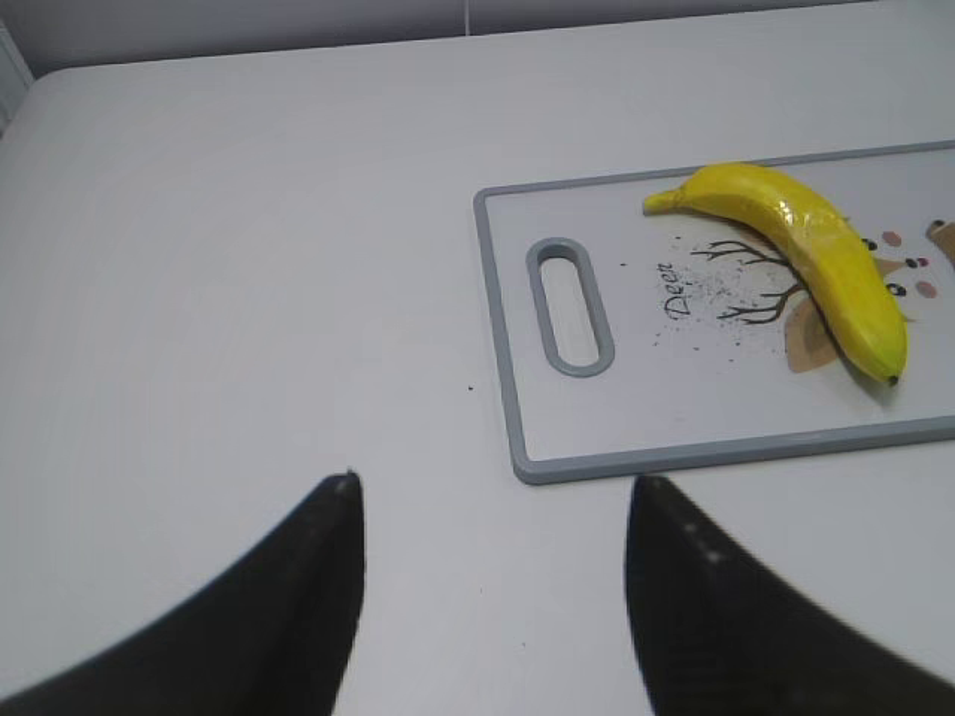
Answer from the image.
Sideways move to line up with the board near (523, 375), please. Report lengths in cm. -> 1.9 cm right
